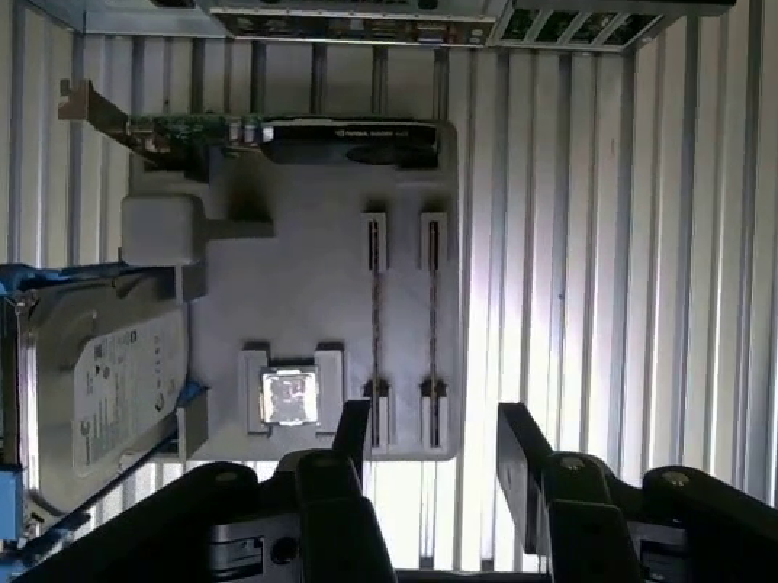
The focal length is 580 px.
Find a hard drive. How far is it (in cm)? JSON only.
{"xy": [86, 351], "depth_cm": 25.3}
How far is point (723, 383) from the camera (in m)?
0.366
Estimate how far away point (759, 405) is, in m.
0.366
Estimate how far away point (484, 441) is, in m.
0.368
